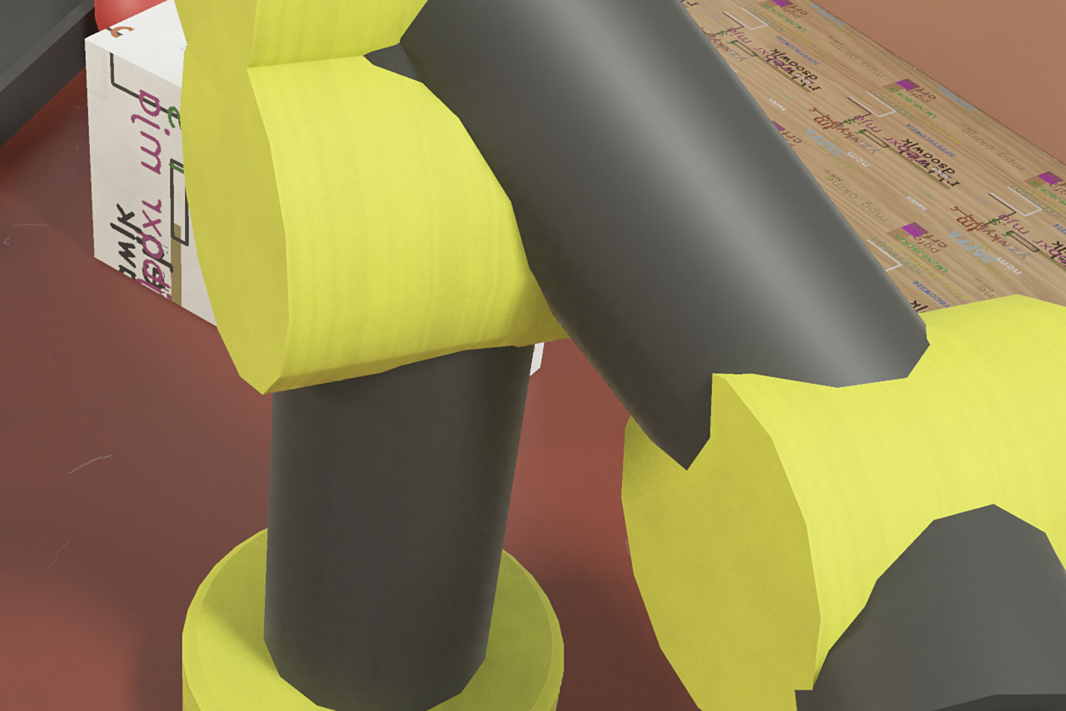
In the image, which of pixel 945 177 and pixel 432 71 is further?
pixel 945 177

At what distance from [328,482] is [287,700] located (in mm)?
81

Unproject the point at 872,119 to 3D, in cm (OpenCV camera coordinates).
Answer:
(45.8, -31.8, 233.7)

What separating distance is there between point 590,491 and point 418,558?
17.3 cm

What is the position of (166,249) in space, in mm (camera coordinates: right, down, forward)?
(-133, -38, 628)

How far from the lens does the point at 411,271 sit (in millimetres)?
353

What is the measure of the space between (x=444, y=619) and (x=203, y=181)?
0.426 ft

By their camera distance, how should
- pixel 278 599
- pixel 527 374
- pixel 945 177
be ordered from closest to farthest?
pixel 527 374, pixel 278 599, pixel 945 177

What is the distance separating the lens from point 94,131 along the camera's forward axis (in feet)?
2.033

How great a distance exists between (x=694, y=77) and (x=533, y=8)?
36 mm

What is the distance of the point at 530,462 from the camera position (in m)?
0.598

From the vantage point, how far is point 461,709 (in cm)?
46.6

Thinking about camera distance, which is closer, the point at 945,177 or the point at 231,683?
the point at 231,683

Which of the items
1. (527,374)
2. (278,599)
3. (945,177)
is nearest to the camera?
(527,374)

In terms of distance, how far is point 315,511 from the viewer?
420 mm

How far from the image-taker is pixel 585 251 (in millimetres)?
351

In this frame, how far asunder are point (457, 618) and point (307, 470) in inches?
2.45

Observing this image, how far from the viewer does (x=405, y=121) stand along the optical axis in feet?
1.140

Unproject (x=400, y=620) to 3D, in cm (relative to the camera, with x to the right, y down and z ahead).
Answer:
(-3.4, 6.7, 43.7)

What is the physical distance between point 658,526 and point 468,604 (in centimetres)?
8.0

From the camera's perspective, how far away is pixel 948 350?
1.189ft

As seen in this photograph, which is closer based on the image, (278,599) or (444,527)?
(444,527)

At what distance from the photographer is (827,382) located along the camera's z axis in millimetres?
348
